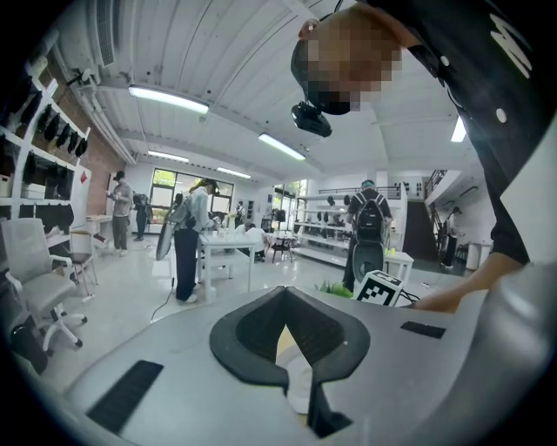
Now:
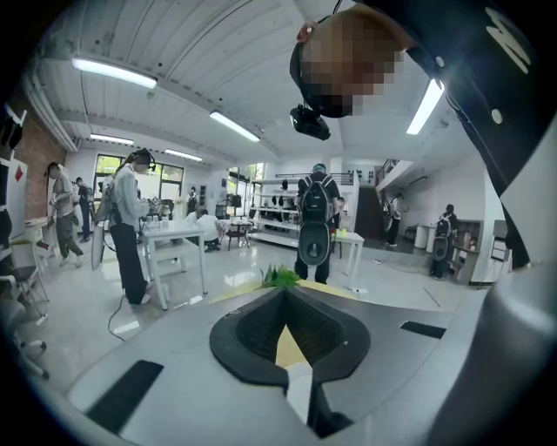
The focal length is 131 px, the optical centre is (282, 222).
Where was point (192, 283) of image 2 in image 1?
[238, 289]
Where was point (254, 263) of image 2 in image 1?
[295, 277]
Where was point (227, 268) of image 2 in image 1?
[269, 279]
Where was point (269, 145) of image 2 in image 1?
[314, 162]
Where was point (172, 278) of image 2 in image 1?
[219, 283]
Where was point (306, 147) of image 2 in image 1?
[350, 162]
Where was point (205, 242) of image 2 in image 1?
[255, 253]
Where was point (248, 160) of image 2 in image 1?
[293, 177]
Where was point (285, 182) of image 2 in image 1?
[330, 198]
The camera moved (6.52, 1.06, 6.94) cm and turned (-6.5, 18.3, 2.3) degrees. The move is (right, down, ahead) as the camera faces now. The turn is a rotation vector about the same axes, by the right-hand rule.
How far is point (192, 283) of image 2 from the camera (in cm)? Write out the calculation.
Same point in image 1: (238, 289)
Lens distortion: too large to triangulate
Depth by eye ≈ 143.0 cm
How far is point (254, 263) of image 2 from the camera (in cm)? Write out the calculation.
Same point in image 1: (295, 277)
Lens distortion: small
With the camera's turn undone = (295, 277) rotated by (6.5, -18.3, -2.3) degrees = (255, 261)
Parallax in y = 261 − 263 = -2 px, too small to triangulate
Depth by eye ≈ 235.5 cm
